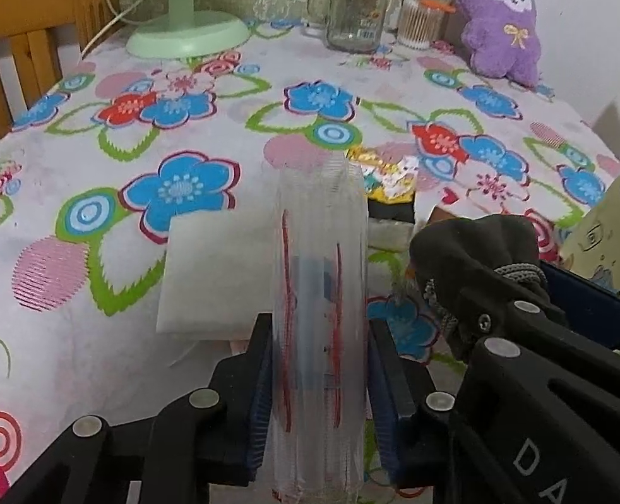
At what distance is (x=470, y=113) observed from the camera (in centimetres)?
37.9

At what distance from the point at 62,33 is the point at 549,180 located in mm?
759

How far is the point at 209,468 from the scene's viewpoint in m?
0.067

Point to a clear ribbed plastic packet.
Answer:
[320, 239]

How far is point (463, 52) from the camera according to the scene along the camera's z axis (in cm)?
53.7

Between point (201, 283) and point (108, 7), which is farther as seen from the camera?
point (108, 7)

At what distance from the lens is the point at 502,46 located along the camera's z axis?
442mm

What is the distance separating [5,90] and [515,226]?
0.876m

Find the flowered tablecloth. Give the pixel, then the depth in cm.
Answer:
(74, 264), 20.4 cm

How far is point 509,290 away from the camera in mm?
99

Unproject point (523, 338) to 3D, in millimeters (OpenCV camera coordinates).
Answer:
(44, 19, 72)

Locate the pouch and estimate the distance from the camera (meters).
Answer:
(471, 245), 0.131 meters

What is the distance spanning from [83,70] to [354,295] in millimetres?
467

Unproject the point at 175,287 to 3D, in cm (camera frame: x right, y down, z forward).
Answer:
(-6.2, 1.7, 17.3)

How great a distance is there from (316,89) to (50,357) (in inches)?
13.15

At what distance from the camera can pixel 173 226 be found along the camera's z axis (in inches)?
7.71

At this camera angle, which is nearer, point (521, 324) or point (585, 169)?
point (521, 324)

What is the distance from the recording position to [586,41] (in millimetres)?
543

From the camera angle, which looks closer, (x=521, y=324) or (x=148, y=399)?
(x=521, y=324)

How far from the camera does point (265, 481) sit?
0.469ft
